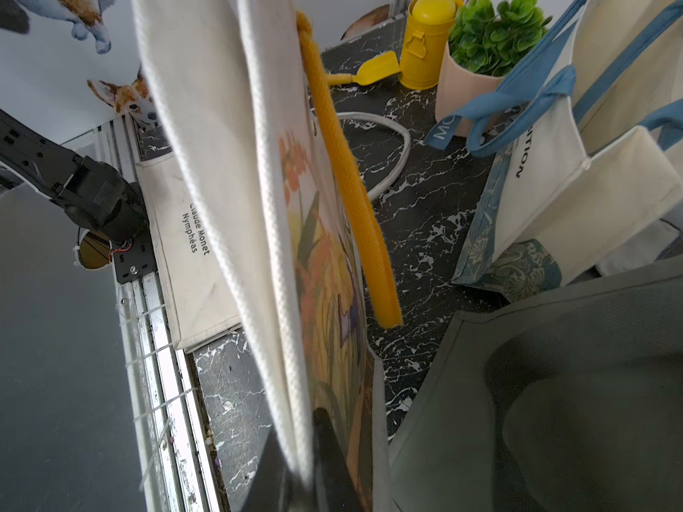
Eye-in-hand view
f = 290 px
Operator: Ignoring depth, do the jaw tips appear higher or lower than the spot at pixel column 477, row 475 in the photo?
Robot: higher
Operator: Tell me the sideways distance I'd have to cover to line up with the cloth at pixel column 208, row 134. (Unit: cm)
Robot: left 2.6
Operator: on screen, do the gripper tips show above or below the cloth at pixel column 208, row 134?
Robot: below
